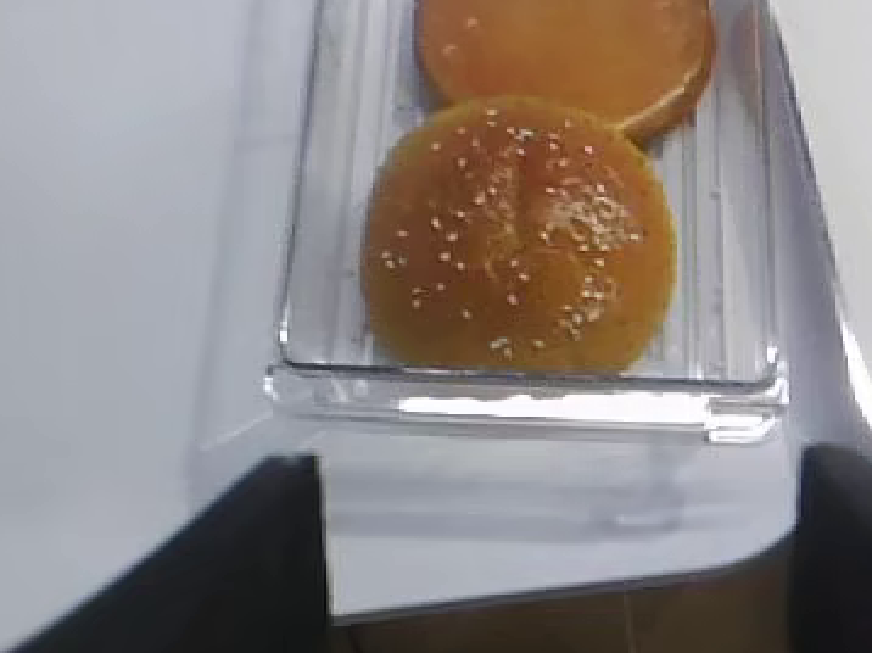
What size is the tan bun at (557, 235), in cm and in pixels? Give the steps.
Physical size ≈ 8.7 cm
Edge pixels: (366, 235), (673, 235)
Size in the image = 673 - 366 = 307 px
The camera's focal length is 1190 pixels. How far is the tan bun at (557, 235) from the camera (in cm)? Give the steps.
Depth = focal length × physical size / size in the image = 1190 × 8.7 / 307 = 33.7 cm
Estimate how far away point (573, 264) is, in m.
0.33
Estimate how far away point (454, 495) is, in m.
0.34
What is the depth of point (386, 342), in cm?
33.3
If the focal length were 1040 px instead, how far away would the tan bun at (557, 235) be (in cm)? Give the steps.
Depth = focal length × physical size / size in the image = 1040 × 8.7 / 307 = 29.5 cm
